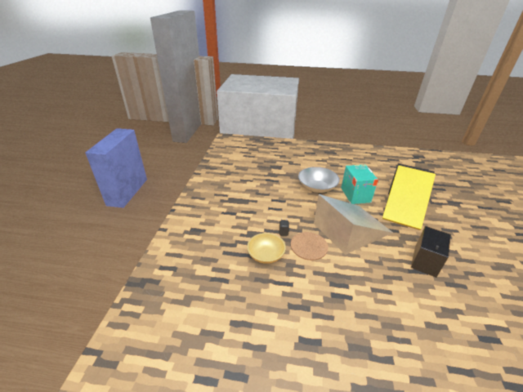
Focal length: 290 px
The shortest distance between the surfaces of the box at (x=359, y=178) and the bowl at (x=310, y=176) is 1.0 cm.
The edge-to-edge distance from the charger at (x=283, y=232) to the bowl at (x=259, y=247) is 2.3 cm.
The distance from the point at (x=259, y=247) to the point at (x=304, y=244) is 10.7 cm.
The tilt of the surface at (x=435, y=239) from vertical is 90°.
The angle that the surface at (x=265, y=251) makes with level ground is 0°.
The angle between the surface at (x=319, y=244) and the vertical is 90°.
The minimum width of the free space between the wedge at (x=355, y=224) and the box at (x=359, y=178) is 1.0 cm.
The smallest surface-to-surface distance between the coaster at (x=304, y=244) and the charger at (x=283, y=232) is 1.3 cm.
